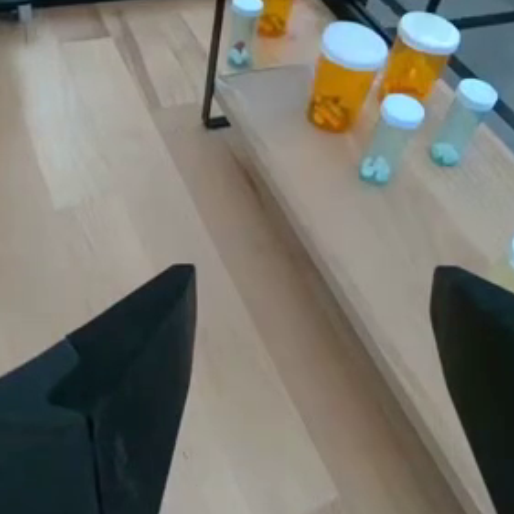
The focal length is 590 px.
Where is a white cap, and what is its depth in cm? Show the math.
Position in the image: (352, 44)
Opposite edges: (322, 46), (386, 46)
Span in pixels = 386 − 322 = 64 px
True span ≈ 4.5 cm
Distance = focal length × true span / span in pixels = 590 × 4.5 / 64 = 41.5 cm
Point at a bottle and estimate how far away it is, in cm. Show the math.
Position in the image: (472, 103)
Opposite edges: (441, 166), (483, 81)
Span in pixels = √((483 − 441)² + (166 − 81)²) = 95 px
True span ≈ 6.7 cm
Distance = focal length × true span / span in pixels = 590 × 6.7 / 95 = 41.6 cm
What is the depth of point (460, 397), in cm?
9.5
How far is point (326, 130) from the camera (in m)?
0.439
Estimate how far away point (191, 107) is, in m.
0.501
